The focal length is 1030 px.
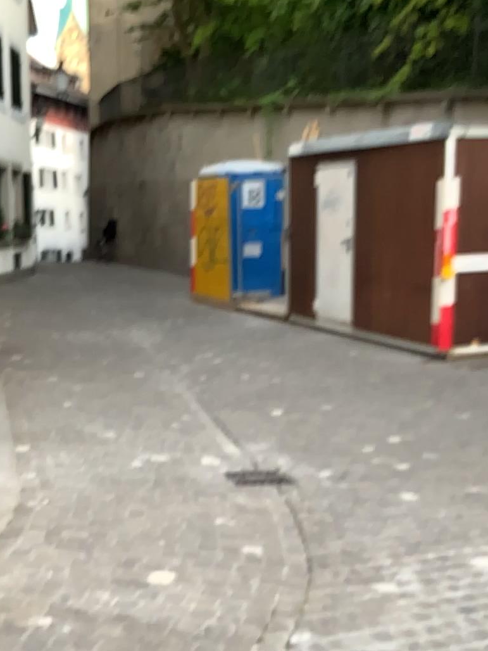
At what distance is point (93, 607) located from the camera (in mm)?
3980

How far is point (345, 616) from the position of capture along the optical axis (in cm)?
402

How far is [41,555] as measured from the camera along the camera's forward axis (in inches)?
179

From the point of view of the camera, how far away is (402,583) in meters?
4.41
